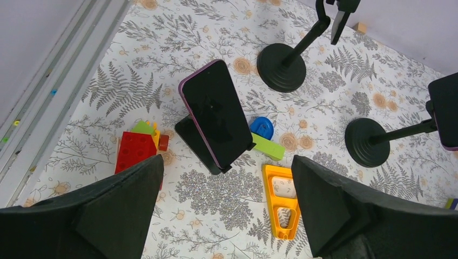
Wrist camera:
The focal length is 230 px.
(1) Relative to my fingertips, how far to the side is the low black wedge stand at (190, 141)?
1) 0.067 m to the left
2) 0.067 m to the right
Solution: 1
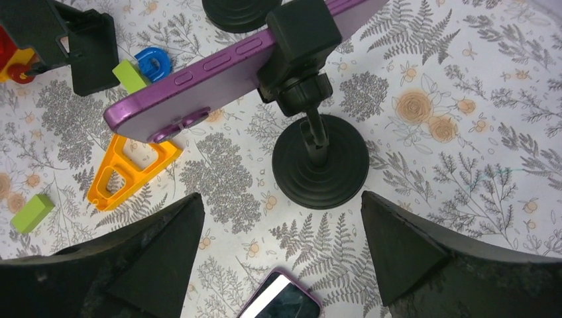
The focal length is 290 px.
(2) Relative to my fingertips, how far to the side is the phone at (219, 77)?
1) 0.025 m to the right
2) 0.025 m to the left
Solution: 2
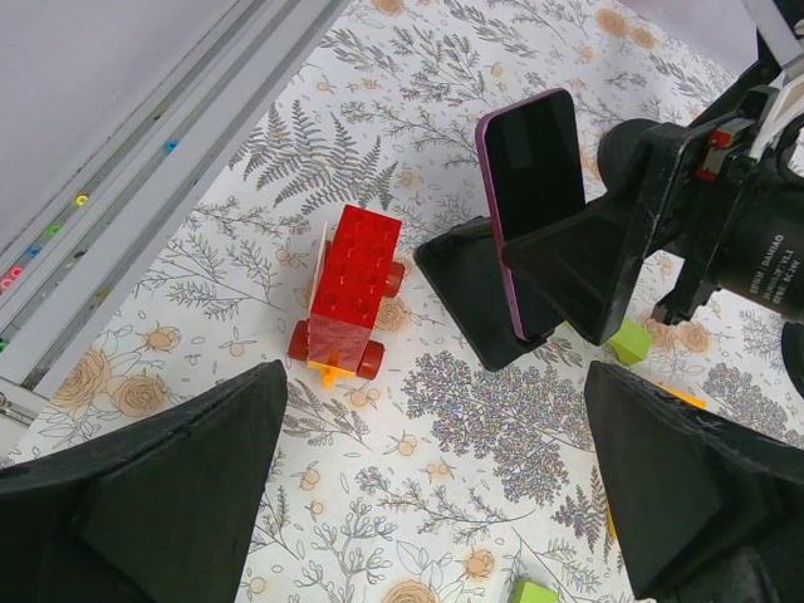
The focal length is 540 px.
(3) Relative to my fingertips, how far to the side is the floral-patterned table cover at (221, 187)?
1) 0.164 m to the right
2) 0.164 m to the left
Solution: 2
